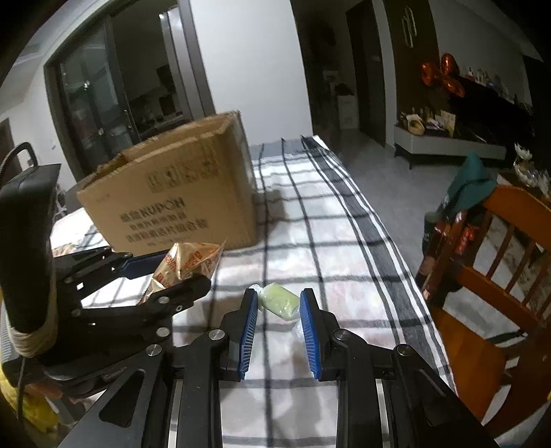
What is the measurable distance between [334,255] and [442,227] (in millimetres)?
235

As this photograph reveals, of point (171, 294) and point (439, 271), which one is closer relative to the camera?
point (171, 294)

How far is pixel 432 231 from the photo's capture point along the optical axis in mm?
322

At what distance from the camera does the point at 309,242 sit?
0.258 m

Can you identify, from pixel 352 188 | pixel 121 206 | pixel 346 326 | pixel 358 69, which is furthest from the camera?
pixel 358 69

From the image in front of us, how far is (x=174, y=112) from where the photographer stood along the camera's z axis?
2.908 meters

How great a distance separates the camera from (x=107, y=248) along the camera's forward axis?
0.147 metres

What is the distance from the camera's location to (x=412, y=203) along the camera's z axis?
139.3 centimetres

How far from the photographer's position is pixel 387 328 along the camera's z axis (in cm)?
15.9

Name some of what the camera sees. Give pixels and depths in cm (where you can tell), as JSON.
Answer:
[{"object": "green garment", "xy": [472, 183]}, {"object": "wooden chair", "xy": [499, 258]}, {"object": "box", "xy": [179, 200], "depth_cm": 21.1}]

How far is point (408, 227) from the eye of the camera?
1.217m

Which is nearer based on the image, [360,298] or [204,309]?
[360,298]

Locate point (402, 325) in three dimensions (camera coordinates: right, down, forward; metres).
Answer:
(0.112, 0.080, 0.157)

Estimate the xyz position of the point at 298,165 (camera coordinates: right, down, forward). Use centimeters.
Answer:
(4.2, -15.5, 43.9)

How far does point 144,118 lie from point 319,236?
4109mm

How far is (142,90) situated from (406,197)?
4.113m

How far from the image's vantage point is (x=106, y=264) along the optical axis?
0.125 meters

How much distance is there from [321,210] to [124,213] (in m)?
0.270
